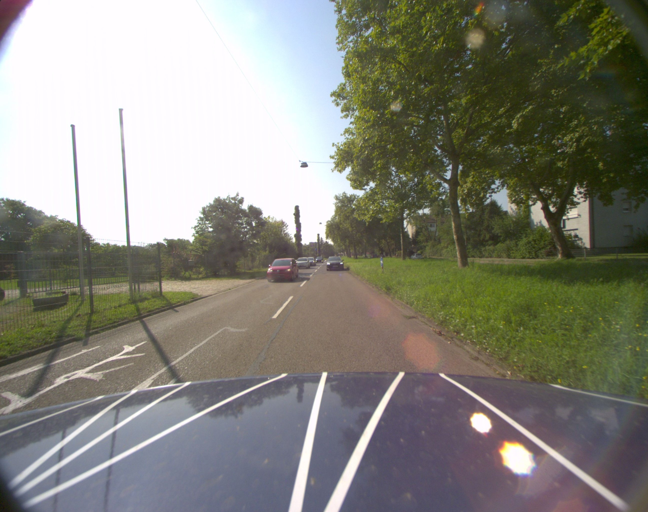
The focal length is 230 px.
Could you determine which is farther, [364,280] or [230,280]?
[230,280]

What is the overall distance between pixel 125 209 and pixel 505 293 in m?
11.7

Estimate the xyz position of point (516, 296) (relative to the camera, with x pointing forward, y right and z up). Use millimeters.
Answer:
(4546, 3811, -766)

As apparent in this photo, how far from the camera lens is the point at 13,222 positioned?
43.0 meters

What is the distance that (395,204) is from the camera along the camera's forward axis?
67.9 ft

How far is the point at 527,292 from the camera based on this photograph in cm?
503

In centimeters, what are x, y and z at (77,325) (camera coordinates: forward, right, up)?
(549, -598, -162)

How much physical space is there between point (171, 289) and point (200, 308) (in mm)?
6590

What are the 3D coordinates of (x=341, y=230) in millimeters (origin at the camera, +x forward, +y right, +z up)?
(58814, 4191, 7160)

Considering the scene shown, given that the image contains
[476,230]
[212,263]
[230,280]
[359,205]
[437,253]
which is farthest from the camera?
[437,253]

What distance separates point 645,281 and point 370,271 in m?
10.5

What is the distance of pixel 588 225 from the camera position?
2671 cm

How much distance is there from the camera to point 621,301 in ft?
14.1

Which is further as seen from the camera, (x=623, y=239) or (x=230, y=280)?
(x=623, y=239)

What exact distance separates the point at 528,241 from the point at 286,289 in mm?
32787

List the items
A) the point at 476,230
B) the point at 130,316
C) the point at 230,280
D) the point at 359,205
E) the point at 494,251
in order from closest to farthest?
the point at 130,316 < the point at 230,280 < the point at 359,205 < the point at 494,251 < the point at 476,230

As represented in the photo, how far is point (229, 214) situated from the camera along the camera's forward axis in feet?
82.2

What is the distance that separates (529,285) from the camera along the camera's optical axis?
586 centimetres

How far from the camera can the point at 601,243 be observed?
26.6 metres

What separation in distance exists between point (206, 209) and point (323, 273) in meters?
13.2

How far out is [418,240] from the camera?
72.9 m

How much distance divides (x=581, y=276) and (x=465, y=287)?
13.6ft

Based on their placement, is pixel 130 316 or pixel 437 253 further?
pixel 437 253
